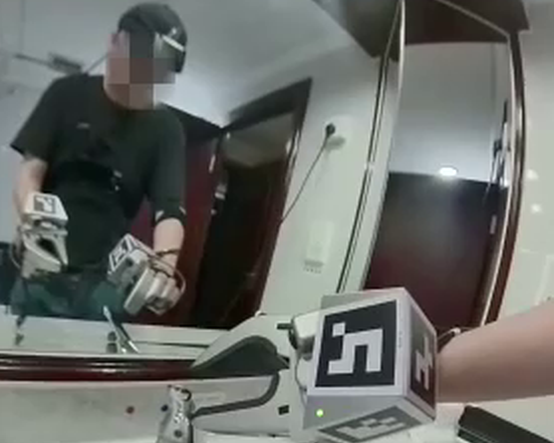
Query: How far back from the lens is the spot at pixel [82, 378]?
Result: About 262 mm.
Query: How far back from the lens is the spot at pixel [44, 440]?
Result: About 221 mm.
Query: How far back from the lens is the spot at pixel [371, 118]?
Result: About 1127 mm.
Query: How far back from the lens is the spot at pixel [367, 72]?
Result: About 1202 mm.
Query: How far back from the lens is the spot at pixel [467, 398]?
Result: About 216 mm.
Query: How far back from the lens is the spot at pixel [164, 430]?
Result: About 247 mm.
